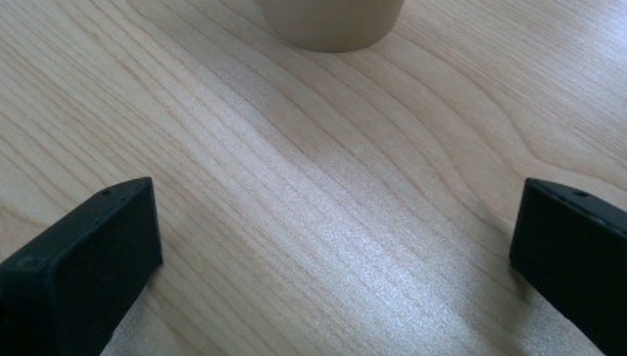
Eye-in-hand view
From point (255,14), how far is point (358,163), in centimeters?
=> 7.3
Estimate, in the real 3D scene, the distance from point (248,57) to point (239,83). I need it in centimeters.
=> 1.2
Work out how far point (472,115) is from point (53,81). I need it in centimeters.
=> 14.2
